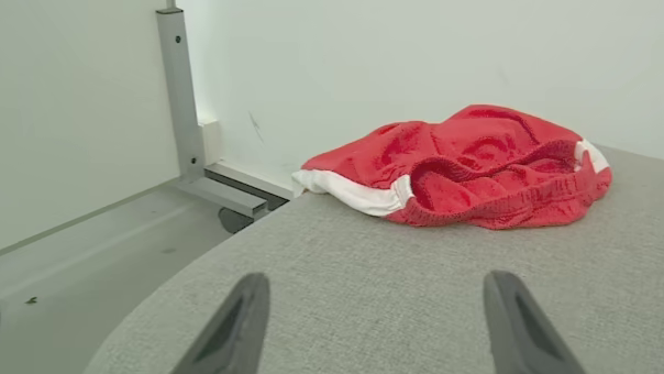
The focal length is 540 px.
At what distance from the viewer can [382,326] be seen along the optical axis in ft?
0.926

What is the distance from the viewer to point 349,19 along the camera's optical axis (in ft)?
2.825

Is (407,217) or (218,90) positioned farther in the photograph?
(218,90)

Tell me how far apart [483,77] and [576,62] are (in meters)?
0.126

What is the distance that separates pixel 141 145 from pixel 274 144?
0.762 feet

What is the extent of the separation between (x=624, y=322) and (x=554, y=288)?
0.043m

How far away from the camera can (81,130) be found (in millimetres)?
882

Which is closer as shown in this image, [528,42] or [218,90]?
[528,42]

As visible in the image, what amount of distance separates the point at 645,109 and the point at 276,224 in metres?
0.523

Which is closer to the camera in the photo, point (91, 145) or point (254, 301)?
point (254, 301)

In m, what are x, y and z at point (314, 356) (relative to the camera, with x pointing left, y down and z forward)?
(0.009, 0.089, 0.271)

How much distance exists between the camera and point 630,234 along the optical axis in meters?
0.347

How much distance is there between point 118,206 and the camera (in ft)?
3.149

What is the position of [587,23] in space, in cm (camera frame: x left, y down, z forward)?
(-31.9, -20.3, 67.5)

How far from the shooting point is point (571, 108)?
711 mm

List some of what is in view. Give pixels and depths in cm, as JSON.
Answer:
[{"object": "garment", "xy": [462, 169], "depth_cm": 39.9}]

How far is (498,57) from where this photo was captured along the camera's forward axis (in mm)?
748

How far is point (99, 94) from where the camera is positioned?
2.945 feet
